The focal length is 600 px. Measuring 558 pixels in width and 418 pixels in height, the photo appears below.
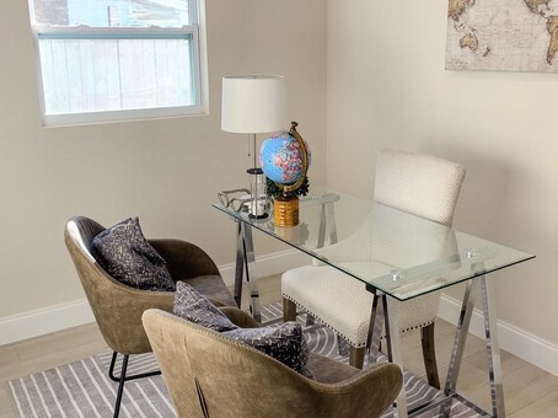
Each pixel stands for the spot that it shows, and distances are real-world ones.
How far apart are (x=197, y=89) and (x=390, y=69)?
1125mm

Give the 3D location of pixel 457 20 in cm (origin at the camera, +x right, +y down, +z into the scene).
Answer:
(87, -92, 286)

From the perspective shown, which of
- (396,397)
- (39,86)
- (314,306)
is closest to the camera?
(396,397)

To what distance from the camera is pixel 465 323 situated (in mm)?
2280

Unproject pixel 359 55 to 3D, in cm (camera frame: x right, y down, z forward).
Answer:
(49, -93, 358)

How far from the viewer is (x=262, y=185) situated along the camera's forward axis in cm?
292

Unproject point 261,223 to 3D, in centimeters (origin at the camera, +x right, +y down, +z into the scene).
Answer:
(-8, 6, 255)

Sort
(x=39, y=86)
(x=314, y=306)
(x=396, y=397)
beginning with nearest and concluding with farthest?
(x=396, y=397)
(x=314, y=306)
(x=39, y=86)

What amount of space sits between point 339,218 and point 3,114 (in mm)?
1712

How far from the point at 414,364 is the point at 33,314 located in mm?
1994

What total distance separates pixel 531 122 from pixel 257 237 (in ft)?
6.04

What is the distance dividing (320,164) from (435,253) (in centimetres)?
197

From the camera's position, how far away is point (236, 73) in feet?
11.5

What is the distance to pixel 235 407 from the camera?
4.84ft

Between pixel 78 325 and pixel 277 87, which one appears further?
pixel 78 325

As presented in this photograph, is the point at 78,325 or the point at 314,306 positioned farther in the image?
the point at 78,325

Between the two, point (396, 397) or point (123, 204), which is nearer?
point (396, 397)

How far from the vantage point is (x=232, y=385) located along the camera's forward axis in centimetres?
144

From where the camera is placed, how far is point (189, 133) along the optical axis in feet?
11.3

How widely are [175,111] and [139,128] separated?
0.25 meters

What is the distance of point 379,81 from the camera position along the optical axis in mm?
3470

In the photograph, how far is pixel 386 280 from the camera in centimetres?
187

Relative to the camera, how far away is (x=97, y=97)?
126 inches
